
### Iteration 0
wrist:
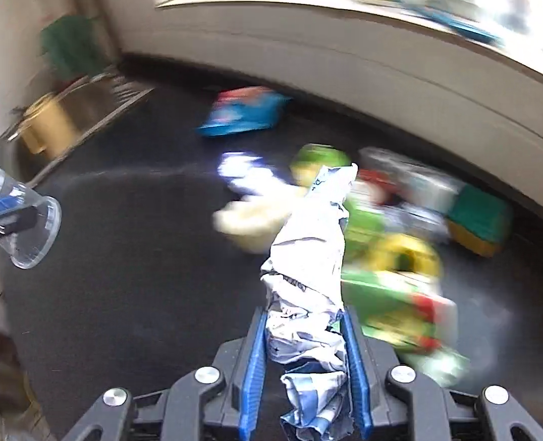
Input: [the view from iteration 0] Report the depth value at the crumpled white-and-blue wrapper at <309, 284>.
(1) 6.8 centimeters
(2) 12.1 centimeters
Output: 2

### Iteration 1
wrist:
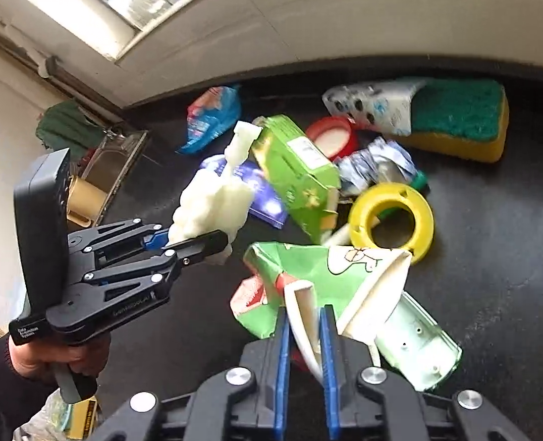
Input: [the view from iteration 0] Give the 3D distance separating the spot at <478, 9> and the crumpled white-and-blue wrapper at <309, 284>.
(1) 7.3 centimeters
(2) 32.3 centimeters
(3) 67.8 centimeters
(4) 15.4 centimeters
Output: 2
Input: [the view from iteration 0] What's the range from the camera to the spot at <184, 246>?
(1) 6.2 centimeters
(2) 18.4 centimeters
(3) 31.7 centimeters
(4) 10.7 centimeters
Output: 3

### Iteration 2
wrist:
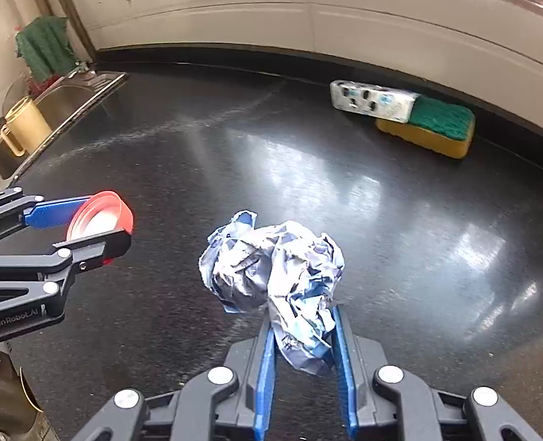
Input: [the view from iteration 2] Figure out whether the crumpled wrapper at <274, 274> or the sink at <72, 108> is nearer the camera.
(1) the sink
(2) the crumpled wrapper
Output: 2
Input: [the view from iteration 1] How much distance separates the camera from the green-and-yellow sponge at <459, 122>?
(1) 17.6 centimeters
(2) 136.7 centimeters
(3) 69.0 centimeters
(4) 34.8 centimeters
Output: 1
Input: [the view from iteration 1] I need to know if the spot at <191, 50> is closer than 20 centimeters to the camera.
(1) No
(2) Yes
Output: 1
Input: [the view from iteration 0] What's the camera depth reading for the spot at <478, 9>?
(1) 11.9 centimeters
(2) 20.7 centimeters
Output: 2
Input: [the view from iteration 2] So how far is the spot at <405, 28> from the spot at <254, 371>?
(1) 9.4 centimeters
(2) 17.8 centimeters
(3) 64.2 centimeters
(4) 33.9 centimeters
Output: 4
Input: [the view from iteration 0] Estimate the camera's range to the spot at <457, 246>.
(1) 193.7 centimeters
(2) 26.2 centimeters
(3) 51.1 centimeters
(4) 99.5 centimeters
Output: 2
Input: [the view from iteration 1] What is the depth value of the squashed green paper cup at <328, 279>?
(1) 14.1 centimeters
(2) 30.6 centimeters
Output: 1
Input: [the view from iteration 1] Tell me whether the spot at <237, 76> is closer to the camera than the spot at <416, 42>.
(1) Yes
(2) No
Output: 2
